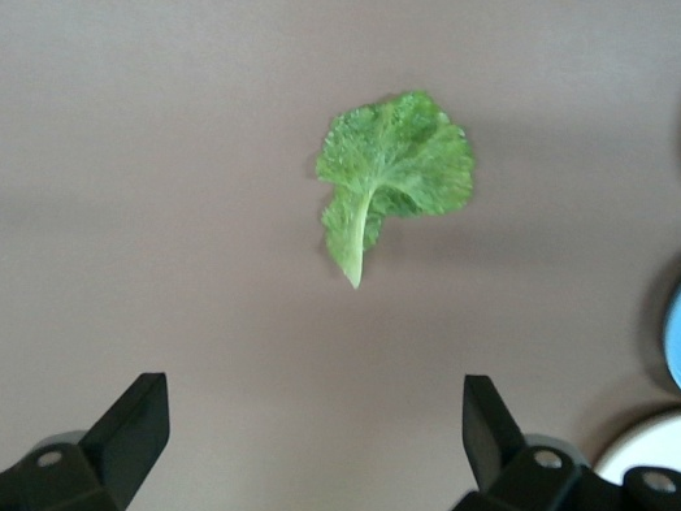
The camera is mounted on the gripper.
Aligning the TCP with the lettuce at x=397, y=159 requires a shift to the right.
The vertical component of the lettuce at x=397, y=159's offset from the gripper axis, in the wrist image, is 8.5 cm up.
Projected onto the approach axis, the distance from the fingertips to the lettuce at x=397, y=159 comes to 27.3 cm.
